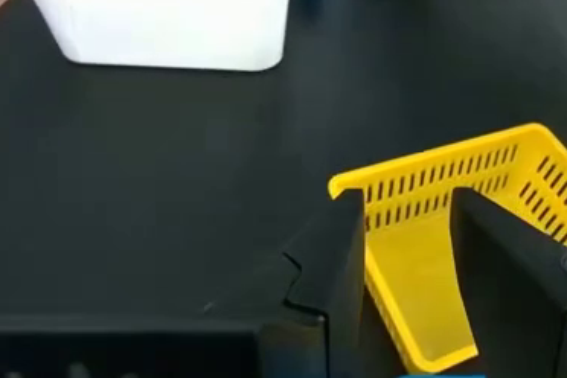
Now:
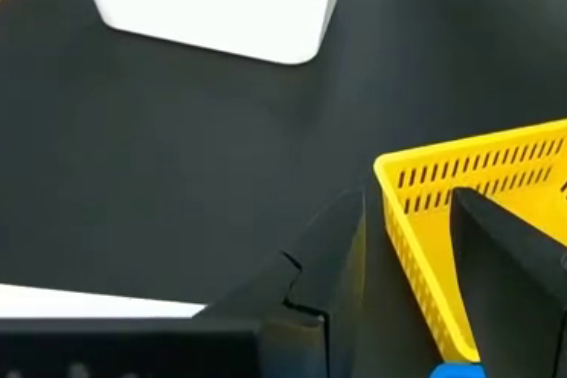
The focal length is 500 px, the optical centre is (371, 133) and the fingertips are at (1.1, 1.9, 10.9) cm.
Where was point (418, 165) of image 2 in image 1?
[375, 181]
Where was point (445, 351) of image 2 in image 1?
[408, 363]
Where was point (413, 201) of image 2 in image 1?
[374, 218]
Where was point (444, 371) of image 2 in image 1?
out of view
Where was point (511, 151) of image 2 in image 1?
[466, 161]
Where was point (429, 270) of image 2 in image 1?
[385, 286]
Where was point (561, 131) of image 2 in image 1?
[514, 139]
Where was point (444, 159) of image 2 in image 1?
[401, 173]
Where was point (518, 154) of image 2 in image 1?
[474, 164]
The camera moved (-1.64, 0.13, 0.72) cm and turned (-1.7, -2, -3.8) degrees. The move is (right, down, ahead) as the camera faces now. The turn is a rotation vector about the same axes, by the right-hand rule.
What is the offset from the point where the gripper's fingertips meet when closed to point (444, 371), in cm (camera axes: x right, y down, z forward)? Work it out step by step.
Same point in image 1: out of view, so can't triangulate
Estimated depth ≈ 19.6 cm
Right of the camera = (x − centre x) × depth / focal length = (444 − 371) × 19.6 / 500 = 2.9 cm
Down from the camera = (y − centre y) × depth / focal length = (371 − 133) × 19.6 / 500 = 9.3 cm
From the fingertips = (right, down, depth) − fingertips = (2.9, 9.3, 19.6) − (1.1, 1.9, 10.9) = (1.8, 7.4, 8.7) cm
Between the fingers? no
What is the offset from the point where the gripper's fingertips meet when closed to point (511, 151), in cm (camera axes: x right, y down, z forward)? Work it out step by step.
Same point in image 1: (466, 161)
Lens distortion: small
Corrected for the turn = (466, 161) rotated by (1.7, 2, 3.8) degrees = (482, 153)
Parallax in x = 482 − 511 = -29 px
Pixels from centre = 482 − 371 = 111 px
Depth = (focal length × move right − pixels from centre × move ahead) / parallax = (500 × (-1.64) − 111 × 0.72) / (-29) = (-820 − 79.92) / (-29) = -899.92 / (-29) = 31.0 cm
Right of the camera = (x − centre x) × depth / focal length = (511 − 371) × 31.0 / 500 = 8.7 cm
Down from the camera = (y − centre y) × depth / focal length = (151 − 133) × 31.0 / 500 = 1.1 cm
From the fingertips = (right, down, depth) − fingertips = (8.7, 1.1, 31.0) − (1.1, 1.9, 10.9) = (7.6, -0.8, 20.1) cm
Between the fingers? no
